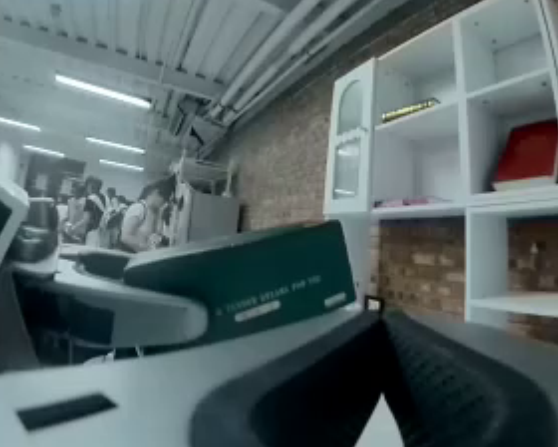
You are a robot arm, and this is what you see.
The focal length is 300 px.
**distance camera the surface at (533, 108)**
64.3 cm

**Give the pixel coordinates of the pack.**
(232, 288)

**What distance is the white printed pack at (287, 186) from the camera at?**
I can't see the white printed pack here.

